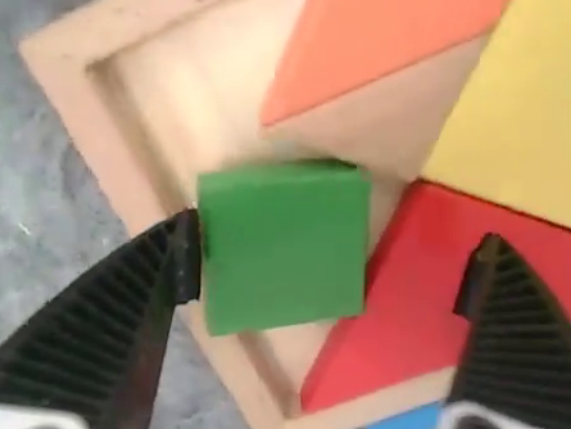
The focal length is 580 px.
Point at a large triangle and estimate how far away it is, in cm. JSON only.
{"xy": [553, 87], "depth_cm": 12.2}
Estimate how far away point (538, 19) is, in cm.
11.7
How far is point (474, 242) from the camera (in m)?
0.13
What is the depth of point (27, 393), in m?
0.08
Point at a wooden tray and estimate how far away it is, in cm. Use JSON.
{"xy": [157, 0], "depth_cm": 11.7}
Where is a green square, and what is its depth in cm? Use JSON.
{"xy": [280, 244], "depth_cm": 12.7}
